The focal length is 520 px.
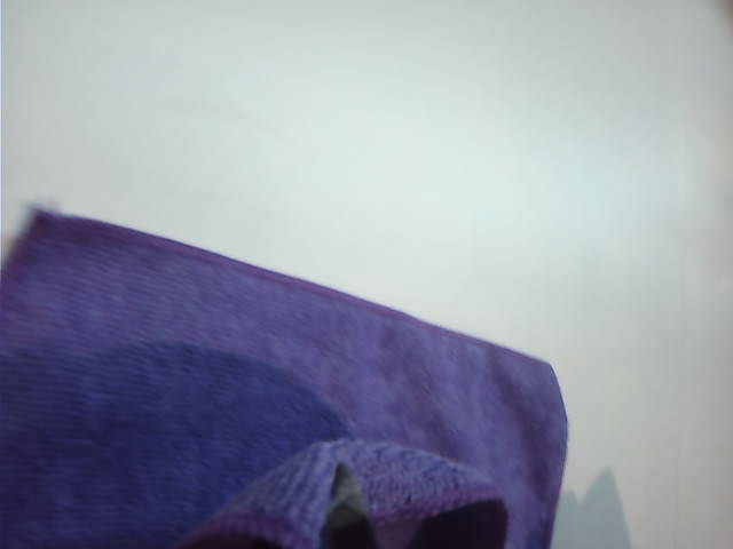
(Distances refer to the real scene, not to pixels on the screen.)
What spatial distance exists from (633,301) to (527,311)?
15.2 cm

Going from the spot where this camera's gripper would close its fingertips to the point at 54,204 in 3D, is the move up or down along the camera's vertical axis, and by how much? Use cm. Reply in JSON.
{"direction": "up", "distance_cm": 5.9}

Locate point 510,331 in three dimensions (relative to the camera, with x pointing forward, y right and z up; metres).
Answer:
(0.303, 0.078, -0.032)

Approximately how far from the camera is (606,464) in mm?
378

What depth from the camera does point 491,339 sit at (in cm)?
29.1

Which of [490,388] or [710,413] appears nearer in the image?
[490,388]

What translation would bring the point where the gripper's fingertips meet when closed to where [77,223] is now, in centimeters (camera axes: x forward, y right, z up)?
(5.5, -7.7, 5.3)

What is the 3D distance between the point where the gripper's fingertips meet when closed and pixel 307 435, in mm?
108

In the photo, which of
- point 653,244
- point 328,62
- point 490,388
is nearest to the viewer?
point 328,62

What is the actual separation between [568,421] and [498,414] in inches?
3.38

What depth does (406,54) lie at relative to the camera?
25.1 cm

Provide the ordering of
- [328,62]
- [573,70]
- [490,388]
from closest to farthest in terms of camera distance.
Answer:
1. [328,62]
2. [490,388]
3. [573,70]

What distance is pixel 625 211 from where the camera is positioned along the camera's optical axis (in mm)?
411

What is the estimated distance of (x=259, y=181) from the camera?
196mm

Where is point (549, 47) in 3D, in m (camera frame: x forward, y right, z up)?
(0.341, 0.113, 0.149)

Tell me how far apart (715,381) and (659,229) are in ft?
0.663

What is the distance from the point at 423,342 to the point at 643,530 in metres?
0.304

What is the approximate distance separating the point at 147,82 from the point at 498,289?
20.5 cm

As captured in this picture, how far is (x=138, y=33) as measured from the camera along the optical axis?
0.168m

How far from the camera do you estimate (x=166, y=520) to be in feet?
0.538

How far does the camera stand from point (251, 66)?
7.69 inches

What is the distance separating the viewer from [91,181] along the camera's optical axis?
0.158 meters

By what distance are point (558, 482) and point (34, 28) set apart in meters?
0.338

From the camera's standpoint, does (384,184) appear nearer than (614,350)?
Yes

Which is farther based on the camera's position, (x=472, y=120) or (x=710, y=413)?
(x=710, y=413)

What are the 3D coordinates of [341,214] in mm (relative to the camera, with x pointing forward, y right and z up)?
(222, -15, 26)

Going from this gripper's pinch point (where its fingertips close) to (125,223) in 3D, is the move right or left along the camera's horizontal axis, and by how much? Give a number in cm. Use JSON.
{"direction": "left", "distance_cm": 7.0}
